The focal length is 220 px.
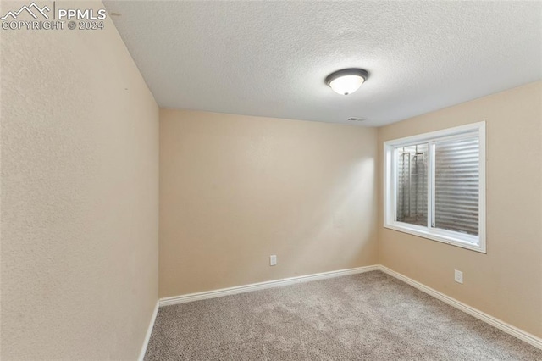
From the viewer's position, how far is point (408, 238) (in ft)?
10.3

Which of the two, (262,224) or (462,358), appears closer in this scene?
(462,358)

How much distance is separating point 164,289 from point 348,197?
9.12 feet

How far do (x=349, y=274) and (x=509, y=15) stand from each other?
322 centimetres

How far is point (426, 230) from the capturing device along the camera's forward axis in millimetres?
3016

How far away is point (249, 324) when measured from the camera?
2.24m

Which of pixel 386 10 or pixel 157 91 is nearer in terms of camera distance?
pixel 386 10

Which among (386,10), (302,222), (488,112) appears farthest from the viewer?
(302,222)

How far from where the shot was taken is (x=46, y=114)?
69cm

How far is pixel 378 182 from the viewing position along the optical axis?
364 centimetres

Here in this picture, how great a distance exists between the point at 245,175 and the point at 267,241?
93 centimetres

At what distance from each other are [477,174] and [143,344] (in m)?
3.68

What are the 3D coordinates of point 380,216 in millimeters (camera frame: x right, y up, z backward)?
(1779, -584, -3617)

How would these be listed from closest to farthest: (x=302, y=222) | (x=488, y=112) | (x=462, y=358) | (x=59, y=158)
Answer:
(x=59, y=158) → (x=462, y=358) → (x=488, y=112) → (x=302, y=222)

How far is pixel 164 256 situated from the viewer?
261 centimetres

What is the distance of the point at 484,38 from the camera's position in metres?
1.35

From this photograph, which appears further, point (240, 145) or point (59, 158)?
point (240, 145)

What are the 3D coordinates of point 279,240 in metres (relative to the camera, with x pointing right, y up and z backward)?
(0.11, -0.83, -3.08)

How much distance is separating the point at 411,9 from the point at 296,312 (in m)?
2.68

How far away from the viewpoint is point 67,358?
0.77 meters

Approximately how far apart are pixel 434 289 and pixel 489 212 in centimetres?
116

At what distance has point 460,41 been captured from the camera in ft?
4.51

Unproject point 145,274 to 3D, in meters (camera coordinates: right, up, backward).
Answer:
(-1.09, -0.82, -1.93)
